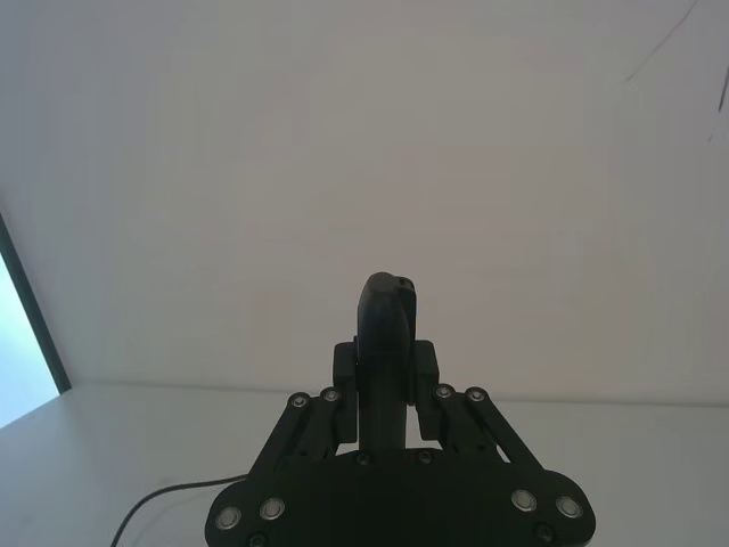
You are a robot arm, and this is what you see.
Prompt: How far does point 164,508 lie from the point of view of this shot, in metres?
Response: 0.460 metres or so.

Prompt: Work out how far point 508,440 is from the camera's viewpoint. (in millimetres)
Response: The camera is 127 millimetres from point 508,440.

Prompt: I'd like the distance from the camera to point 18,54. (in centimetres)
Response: I'd say 54.9 centimetres.

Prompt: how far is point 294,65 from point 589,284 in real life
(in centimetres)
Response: Estimated: 40.1 centimetres.

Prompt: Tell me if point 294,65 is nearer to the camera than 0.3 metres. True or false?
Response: False.

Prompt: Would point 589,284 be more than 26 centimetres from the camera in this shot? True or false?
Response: True.

